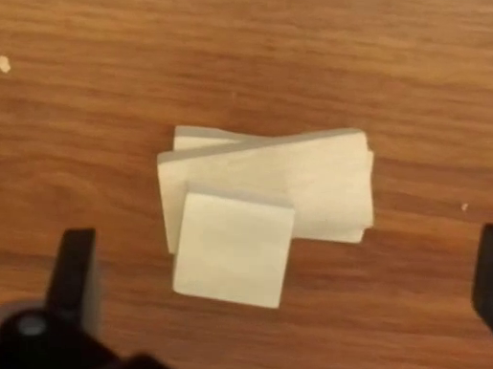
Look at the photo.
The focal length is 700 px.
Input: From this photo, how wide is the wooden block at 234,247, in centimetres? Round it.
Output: 3 centimeters
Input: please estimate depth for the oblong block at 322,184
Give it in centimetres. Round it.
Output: 22 centimeters
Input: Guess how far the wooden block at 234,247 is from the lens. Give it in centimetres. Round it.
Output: 22 centimeters
